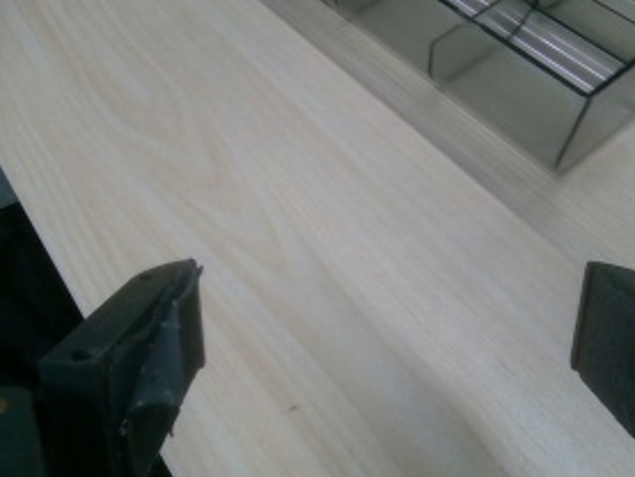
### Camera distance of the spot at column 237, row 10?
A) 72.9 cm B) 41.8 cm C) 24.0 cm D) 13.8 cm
C) 24.0 cm

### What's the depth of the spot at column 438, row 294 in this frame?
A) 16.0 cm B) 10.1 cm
A) 16.0 cm

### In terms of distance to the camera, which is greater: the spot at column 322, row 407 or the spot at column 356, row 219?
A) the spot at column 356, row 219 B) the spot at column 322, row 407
A) the spot at column 356, row 219

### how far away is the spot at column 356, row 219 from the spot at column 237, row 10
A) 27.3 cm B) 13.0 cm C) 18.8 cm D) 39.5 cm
B) 13.0 cm

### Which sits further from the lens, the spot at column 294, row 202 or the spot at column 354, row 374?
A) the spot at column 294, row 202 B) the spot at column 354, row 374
A) the spot at column 294, row 202

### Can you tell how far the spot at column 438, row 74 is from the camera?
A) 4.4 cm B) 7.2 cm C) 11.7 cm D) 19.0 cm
D) 19.0 cm

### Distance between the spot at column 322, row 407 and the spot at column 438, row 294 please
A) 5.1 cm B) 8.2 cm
A) 5.1 cm

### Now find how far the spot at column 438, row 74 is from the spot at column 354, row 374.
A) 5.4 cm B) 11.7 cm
B) 11.7 cm

